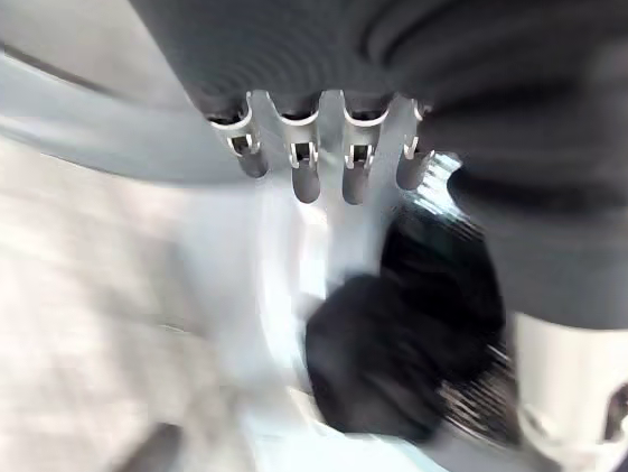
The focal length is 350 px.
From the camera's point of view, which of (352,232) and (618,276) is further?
(352,232)

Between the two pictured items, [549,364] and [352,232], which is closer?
[549,364]

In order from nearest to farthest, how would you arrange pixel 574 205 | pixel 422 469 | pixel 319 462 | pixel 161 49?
pixel 574 205, pixel 161 49, pixel 422 469, pixel 319 462

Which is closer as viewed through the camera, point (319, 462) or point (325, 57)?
point (325, 57)

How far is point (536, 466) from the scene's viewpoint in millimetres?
103

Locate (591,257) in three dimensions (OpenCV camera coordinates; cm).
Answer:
(5.1, 0.4, 6.1)

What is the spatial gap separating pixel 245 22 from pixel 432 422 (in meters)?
0.36

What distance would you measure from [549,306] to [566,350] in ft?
0.04

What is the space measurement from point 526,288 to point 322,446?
43.8cm

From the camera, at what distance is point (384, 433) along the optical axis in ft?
1.11

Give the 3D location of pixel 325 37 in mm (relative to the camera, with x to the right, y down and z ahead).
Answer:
(2, -36, 67)

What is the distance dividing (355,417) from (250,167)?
0.978ft

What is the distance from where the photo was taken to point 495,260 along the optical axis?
77 millimetres

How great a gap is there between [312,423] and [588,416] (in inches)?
16.31

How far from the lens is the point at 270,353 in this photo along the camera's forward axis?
472 millimetres

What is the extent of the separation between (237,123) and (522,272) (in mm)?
90

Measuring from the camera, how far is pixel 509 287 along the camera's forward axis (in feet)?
0.26

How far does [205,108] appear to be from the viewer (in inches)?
3.84

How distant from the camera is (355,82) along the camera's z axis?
77 mm

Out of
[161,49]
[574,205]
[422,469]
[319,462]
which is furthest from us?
[319,462]

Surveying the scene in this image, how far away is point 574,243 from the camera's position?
6.1 cm

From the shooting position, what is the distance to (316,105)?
11.5 cm

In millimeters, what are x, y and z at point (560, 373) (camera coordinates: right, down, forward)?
(58, 32, 77)
